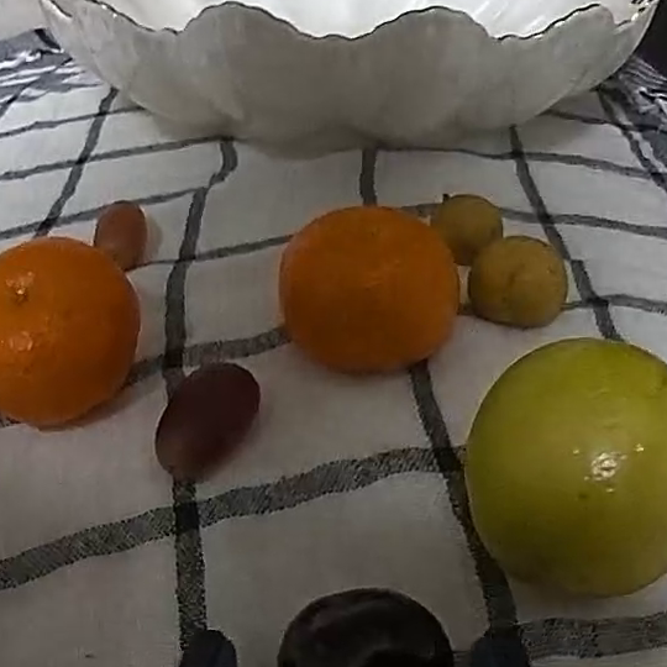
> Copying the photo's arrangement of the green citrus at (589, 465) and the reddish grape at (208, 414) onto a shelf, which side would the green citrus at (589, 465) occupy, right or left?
right
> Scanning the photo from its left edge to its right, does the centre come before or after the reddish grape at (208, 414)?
after
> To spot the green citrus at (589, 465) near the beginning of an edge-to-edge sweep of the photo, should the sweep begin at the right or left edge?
right
